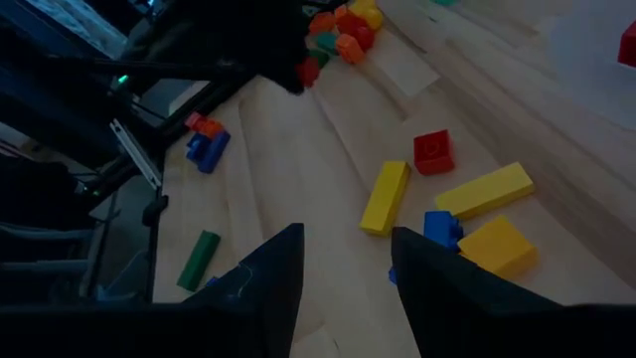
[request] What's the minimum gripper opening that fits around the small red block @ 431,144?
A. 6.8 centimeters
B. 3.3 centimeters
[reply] B
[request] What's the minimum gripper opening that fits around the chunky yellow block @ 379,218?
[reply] 2.7 centimeters
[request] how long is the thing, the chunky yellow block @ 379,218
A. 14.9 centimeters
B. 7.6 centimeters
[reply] B
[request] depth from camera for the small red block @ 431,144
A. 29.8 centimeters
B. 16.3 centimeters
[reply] A
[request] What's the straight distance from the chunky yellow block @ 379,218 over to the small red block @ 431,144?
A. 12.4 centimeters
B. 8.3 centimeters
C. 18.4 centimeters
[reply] B
